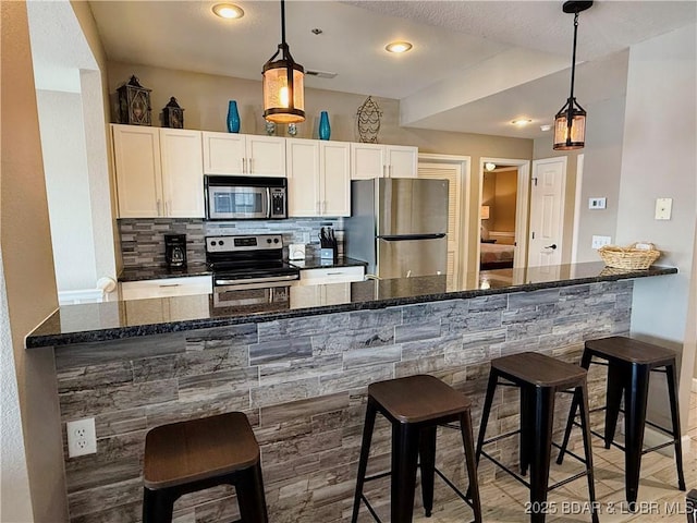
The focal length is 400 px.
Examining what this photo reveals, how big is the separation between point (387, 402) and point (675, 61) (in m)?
2.44

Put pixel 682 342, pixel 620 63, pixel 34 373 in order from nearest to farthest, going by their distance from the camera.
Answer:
pixel 34 373
pixel 682 342
pixel 620 63

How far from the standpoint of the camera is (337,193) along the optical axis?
4.01 meters

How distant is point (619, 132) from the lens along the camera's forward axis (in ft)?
13.2

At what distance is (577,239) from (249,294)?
4078mm

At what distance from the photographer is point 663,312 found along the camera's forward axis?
7.64ft

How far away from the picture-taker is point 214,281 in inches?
131

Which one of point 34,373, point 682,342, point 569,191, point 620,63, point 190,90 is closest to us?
point 34,373

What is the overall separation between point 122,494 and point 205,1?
256cm

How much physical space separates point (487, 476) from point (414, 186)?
97.1 inches

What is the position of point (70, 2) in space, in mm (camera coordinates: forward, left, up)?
(1853, 1275, 1185)

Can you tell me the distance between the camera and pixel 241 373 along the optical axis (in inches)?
59.3

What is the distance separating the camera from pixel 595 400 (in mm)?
2459

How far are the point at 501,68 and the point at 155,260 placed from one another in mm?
3364

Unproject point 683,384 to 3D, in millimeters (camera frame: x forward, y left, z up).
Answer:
(2285, -1893, -693)

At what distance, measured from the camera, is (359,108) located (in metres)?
4.36

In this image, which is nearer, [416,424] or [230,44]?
[416,424]

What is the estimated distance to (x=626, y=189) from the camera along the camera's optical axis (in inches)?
97.8

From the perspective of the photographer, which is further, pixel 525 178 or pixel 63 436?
pixel 525 178

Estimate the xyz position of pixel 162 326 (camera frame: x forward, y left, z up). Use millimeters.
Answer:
(1224, 562, -196)

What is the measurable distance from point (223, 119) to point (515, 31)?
2.62 meters

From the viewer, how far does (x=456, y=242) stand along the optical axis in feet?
16.8

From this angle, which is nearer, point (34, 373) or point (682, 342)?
point (34, 373)
